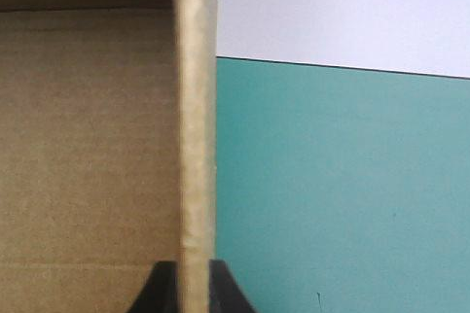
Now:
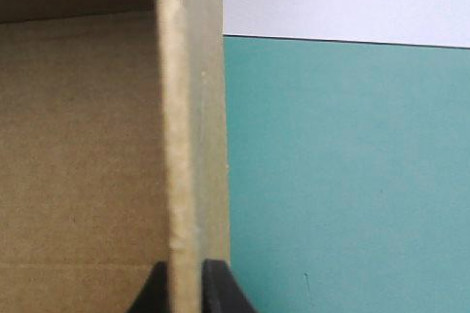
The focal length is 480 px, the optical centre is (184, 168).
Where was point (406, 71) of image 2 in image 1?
[417, 97]
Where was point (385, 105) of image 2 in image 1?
[396, 129]
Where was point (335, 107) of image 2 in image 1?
[347, 129]
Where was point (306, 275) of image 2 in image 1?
[312, 291]
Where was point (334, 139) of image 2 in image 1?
[344, 160]
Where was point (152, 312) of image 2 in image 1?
on the gripper
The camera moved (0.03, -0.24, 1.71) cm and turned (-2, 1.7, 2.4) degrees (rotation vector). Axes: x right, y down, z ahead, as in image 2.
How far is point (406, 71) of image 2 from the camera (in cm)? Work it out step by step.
In image 1: (417, 97)
Lens distortion: small
Without the rotation = (417, 97) rotated by (2, -1.7, -2.4) degrees = (398, 72)
Disparity in x = 398 - 406 = -8 px, too small to triangulate
Depth ~ 40.0 cm
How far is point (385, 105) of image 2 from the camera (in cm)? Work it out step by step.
In image 1: (396, 129)
Lens distortion: small
Without the rotation = (396, 129) rotated by (2, -1.7, -2.4) degrees = (378, 104)
Disparity in x = 378 - 385 = -7 px, too small to triangulate
Depth ~ 39.3 cm
